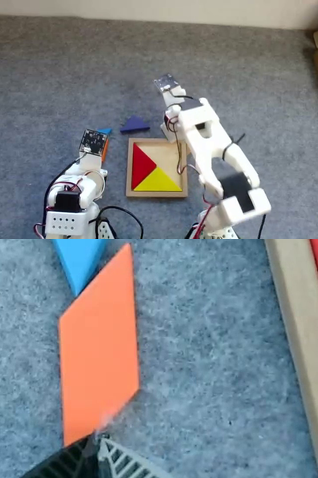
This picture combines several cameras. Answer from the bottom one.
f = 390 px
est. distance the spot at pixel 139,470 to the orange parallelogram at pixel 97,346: 44 millimetres
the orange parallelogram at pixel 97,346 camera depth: 124 millimetres
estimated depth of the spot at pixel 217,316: 135 millimetres
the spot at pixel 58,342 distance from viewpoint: 133 millimetres
